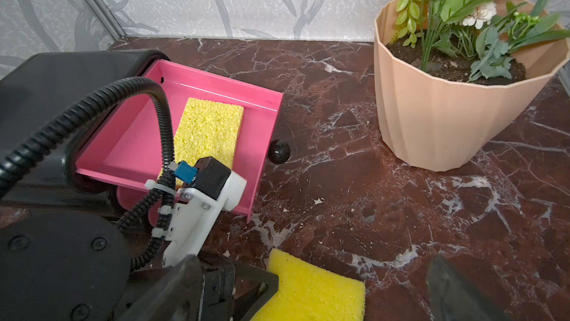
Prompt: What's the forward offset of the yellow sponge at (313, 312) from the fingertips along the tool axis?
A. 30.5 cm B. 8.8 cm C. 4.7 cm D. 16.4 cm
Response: B. 8.8 cm

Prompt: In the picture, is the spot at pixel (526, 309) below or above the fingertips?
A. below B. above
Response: A. below

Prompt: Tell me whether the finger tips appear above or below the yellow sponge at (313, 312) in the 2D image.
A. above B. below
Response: A. above

